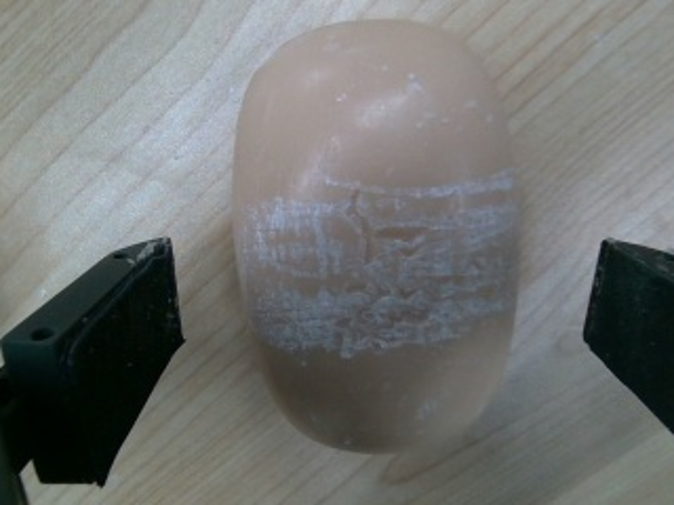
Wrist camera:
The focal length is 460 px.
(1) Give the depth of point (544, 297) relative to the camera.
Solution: 11.4 centimeters
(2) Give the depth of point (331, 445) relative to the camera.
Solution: 8.8 centimeters
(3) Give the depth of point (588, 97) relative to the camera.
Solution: 10.3 centimeters
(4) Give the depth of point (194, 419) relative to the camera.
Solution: 12.3 centimeters
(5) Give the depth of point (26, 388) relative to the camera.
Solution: 6.0 centimeters
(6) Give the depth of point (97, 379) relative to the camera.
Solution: 6.7 centimeters
